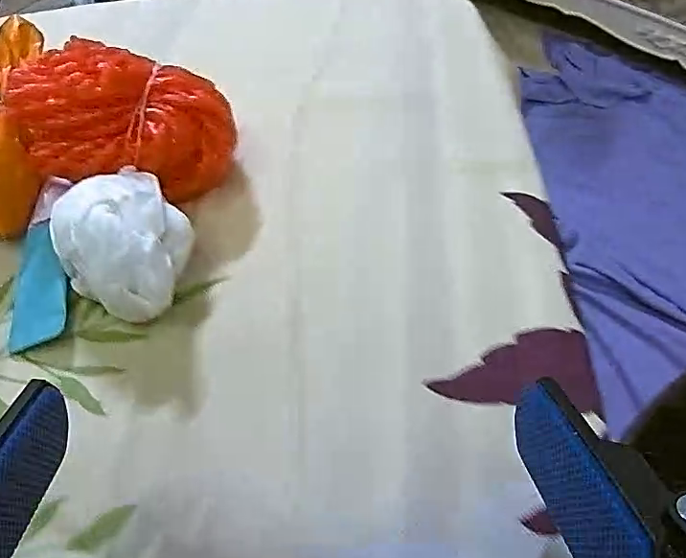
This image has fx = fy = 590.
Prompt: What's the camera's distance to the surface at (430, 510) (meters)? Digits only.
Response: 0.134

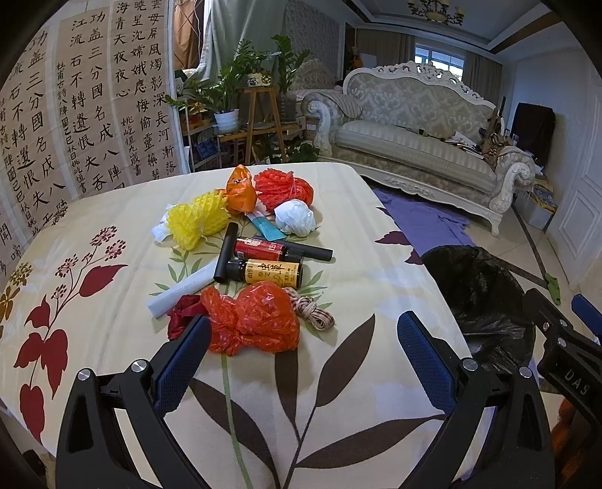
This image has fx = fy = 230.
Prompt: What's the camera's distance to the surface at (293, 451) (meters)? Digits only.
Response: 0.111

